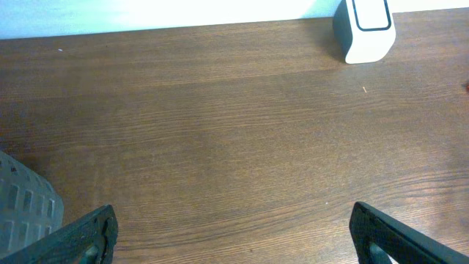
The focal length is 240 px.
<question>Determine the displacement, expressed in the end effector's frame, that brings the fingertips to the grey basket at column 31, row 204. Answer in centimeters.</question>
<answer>left by 22.4 cm, down by 11.3 cm and forward by 12.7 cm</answer>
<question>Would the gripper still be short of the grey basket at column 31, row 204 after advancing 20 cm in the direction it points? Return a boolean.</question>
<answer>false</answer>
